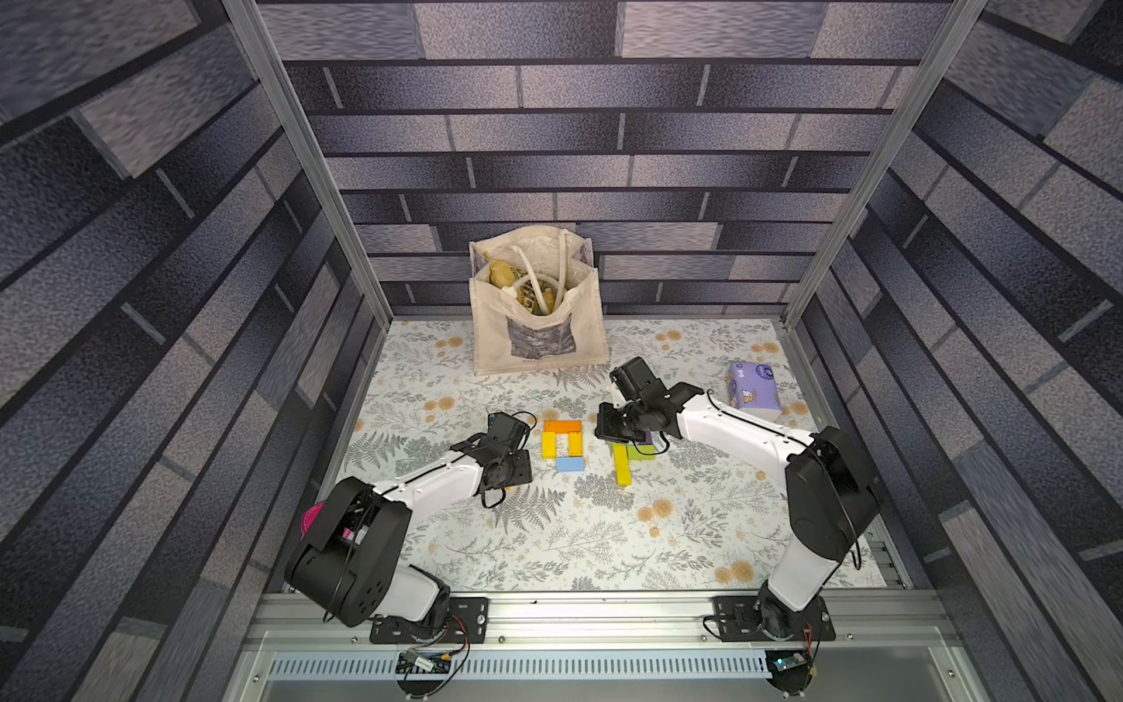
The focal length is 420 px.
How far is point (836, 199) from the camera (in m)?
0.998
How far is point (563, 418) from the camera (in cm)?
102.8
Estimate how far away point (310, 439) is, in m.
0.919
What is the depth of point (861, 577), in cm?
80.2
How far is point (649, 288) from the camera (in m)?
1.209
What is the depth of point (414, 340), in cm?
118.4
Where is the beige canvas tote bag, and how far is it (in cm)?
(537, 296), 97.4 cm
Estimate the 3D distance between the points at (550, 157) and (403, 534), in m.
0.792
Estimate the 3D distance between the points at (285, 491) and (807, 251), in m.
1.330
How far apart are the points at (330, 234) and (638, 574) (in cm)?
100.8
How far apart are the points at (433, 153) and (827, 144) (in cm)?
83.9
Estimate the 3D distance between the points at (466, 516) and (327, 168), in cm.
80.6
